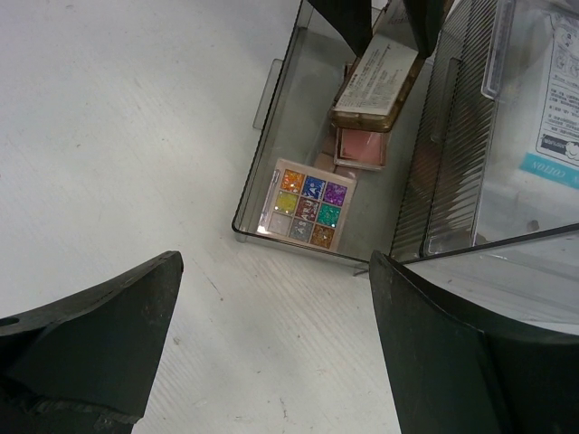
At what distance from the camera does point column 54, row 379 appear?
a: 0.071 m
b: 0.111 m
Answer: a
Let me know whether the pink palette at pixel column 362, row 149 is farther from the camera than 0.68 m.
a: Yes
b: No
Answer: b
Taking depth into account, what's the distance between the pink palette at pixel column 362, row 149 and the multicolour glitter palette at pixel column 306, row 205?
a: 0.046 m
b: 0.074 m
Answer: b
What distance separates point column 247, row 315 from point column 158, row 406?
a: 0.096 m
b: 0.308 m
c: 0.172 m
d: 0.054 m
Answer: a
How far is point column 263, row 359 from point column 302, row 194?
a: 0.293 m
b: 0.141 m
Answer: b
